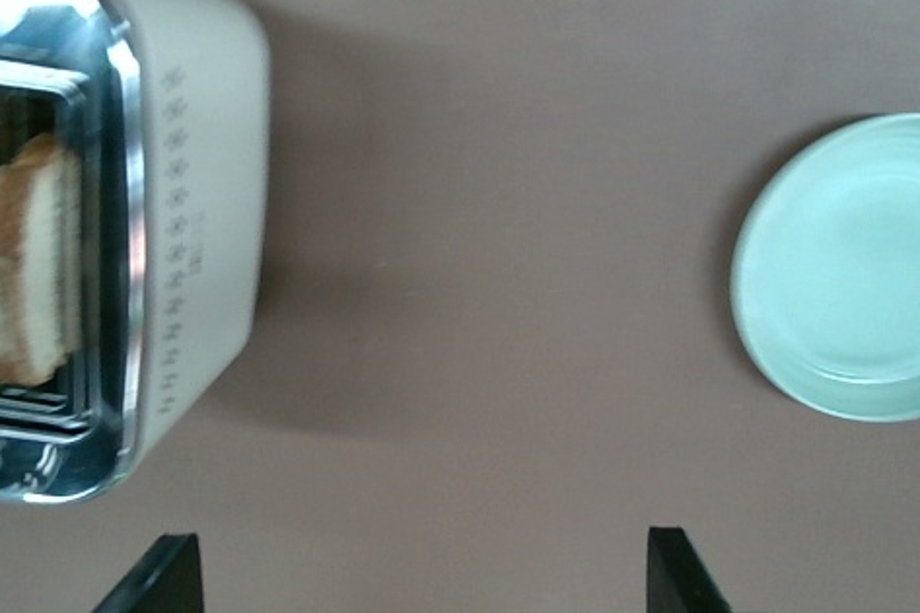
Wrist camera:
**Question:** Relative to the toaster, is the camera's pointing error a leftward one?
A. yes B. no
**Answer:** B

**Question:** Were the toaster moved across to the gripper's other side, would it appear right of the gripper in the image?
A. yes B. no
**Answer:** A

**Question:** Does moving the green plate at (901, 273) to the image centre require increasing its x-coordinate?
A. yes B. no
**Answer:** B

**Question:** Is it false that the green plate at (901, 273) sits left of the photo's centre?
A. no B. yes
**Answer:** B

